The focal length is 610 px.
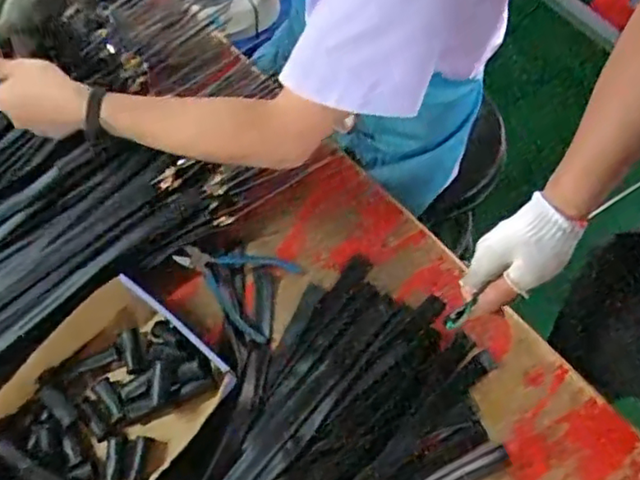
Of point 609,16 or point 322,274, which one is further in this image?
point 609,16

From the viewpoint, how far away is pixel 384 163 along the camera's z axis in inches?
32.70

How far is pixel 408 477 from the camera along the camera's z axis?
0.668 meters

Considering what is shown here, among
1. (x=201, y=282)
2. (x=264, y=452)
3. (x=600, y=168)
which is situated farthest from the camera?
(x=201, y=282)

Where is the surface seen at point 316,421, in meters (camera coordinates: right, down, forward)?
(-0.004, 0.201, 0.678)

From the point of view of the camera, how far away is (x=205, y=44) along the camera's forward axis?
871 millimetres

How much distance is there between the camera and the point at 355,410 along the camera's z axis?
69.0 centimetres

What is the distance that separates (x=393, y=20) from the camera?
53.7 cm

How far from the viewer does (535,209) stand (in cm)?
60.3

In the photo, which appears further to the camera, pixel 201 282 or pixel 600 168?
pixel 201 282

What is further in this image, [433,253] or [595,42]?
[595,42]

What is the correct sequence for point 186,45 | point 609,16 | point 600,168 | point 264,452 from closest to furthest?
point 600,168, point 264,452, point 186,45, point 609,16

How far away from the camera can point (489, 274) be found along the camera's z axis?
1.981 ft

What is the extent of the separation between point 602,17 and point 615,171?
1221 millimetres

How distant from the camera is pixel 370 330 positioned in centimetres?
73.0

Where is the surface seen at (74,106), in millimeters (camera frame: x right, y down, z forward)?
(-260, -141, 649)

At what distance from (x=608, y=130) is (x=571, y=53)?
3.918 ft

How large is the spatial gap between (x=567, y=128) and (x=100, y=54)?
1323 millimetres

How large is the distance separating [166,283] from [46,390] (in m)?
0.179

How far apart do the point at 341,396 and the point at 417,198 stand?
32.2 cm

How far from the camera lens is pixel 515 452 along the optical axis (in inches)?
26.89

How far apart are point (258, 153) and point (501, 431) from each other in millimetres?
412

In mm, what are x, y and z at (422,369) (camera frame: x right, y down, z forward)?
(120, 151, 714)
